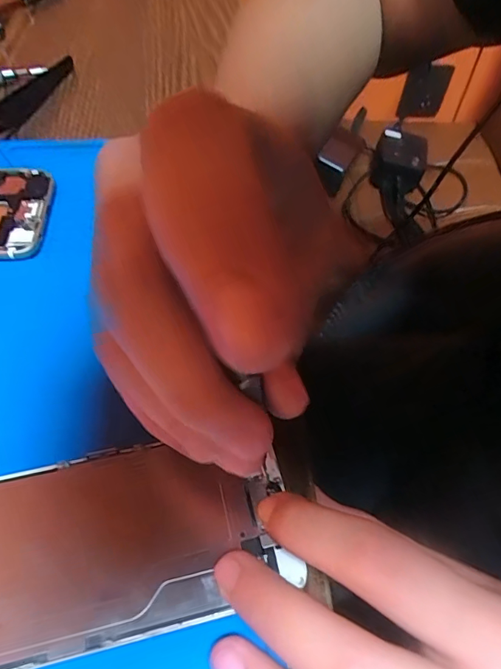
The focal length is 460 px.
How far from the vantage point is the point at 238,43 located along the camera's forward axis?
0.909 feet

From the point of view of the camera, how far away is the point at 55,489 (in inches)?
6.27

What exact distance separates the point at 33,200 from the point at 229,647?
0.234 m

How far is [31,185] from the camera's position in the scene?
0.863 feet

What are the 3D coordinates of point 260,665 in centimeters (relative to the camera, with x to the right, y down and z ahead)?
(0.3, 9.5, 11.9)

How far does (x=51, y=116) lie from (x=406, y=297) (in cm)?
38.0

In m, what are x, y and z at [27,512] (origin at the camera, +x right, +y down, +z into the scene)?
(-0.077, 0.063, 0.154)

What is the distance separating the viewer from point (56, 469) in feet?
0.542

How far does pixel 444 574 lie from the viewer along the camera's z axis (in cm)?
12.0

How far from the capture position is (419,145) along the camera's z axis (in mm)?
772

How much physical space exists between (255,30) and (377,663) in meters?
0.307

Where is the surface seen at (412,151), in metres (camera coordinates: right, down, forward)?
(0.264, -0.286, 0.774)

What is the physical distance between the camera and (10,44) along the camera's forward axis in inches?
15.15

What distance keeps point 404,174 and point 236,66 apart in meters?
0.562

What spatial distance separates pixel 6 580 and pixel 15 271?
0.488 feet

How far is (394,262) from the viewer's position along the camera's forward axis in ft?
1.784

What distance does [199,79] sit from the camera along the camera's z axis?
1.190 feet
